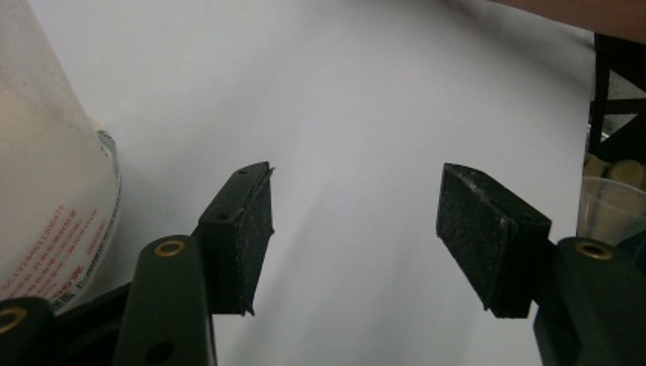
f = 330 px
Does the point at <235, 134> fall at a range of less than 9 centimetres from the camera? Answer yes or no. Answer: No
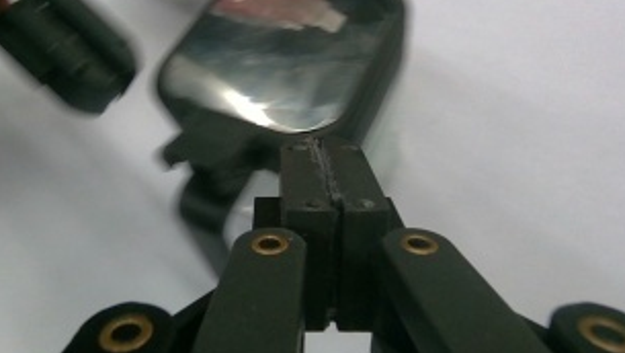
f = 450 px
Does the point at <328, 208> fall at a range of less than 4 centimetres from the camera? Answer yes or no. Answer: No
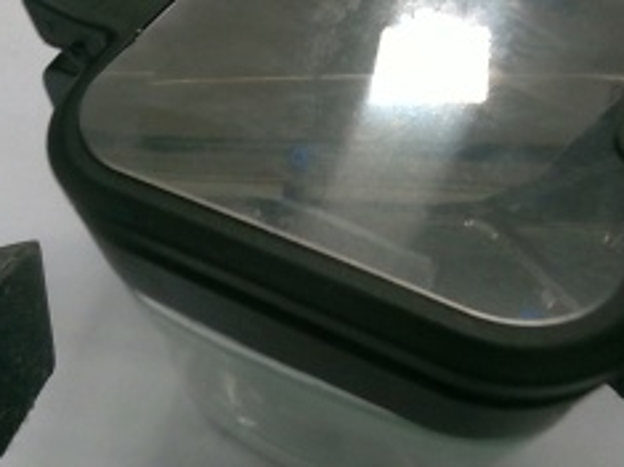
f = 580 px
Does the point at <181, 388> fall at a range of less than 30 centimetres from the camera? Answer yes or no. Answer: Yes
